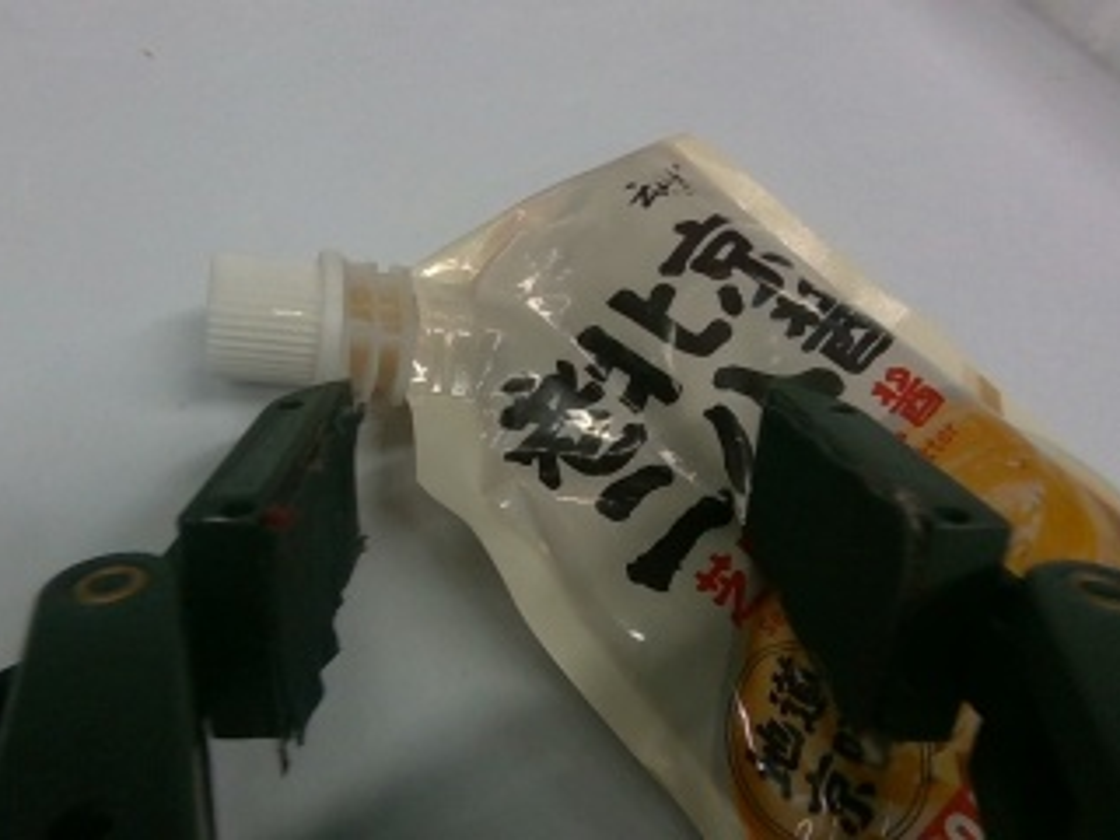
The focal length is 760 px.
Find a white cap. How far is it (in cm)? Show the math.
Pixel: (278, 313)
Edges: (207, 322), (340, 317)
Size in pixels = √((340 − 207)² + (322 − 317)²) = 133 px
True size ≈ 1.9 cm
Depth = focal length × true size / size in pixels = 760 × 1.9 / 133 = 10.9 cm
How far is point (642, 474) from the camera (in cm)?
10.2
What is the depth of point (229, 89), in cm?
14.8
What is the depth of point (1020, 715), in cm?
5.9
